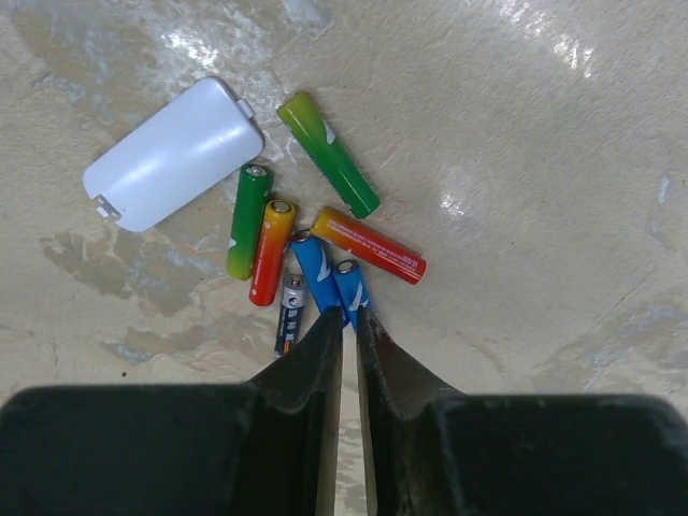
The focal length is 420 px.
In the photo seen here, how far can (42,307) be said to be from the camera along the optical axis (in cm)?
18.6

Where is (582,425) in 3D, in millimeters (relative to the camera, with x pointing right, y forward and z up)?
(17, 31, -12)

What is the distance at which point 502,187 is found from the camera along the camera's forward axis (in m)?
0.140

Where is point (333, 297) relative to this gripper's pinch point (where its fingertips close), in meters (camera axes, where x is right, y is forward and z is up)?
(-0.006, 0.011, 0.006)

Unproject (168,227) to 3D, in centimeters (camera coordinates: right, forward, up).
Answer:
(-6.9, 15.7, 1.4)

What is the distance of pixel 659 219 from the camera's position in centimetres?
14.4

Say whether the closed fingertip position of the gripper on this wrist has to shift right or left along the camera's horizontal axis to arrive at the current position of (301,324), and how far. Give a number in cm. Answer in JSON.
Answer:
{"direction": "left", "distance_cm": 2.0}

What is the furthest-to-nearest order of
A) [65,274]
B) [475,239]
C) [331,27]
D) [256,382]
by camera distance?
[65,274] > [475,239] > [331,27] > [256,382]

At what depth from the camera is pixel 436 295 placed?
168mm

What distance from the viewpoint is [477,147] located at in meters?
0.133

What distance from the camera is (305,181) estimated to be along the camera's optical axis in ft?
0.471

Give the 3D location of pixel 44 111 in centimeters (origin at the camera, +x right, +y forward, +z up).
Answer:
(-9.9, 13.5, 4.9)

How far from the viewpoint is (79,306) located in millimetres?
184

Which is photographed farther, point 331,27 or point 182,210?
point 182,210

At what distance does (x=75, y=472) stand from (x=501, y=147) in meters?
0.133

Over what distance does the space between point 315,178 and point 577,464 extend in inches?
4.89

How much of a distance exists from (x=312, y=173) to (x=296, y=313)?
0.185ft

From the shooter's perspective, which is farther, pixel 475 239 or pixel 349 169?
pixel 475 239

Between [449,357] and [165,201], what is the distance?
0.132 metres

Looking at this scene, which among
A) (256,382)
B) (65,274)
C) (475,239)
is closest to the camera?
(256,382)

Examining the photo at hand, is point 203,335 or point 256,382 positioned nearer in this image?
point 256,382

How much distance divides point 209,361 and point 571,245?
0.163m

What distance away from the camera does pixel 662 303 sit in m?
0.164

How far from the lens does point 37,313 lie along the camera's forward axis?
18.8cm

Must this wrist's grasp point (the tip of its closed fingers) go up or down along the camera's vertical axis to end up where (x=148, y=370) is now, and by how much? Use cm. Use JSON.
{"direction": "down", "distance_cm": 3.4}

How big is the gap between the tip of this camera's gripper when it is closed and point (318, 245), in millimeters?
27

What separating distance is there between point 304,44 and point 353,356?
0.422ft
